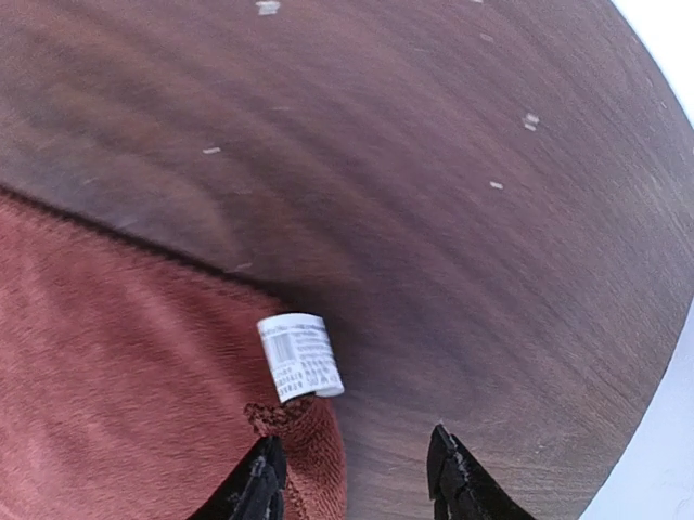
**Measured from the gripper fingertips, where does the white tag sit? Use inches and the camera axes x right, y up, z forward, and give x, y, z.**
(-0.7, 1.1, 0.5)

